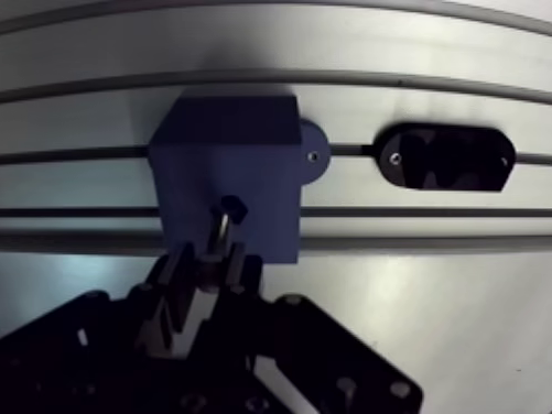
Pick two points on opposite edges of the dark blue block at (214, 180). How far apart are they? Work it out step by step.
Physical size ≈ 7.4 cm
Opposite edges: (154, 180), (301, 180)
Size in the image = 301 − 154 = 147 px
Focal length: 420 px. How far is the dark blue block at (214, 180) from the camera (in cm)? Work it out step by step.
Distance from the camera = focal length × physical size / size in the image = 420 × 7.4 / 147 = 21.1 cm
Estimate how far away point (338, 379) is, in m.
0.099
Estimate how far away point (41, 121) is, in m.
0.254
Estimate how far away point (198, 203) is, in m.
0.214
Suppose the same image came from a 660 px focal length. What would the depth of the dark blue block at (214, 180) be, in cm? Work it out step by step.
Distance from the camera = focal length × physical size / size in the image = 660 × 7.4 / 147 = 33.2 cm
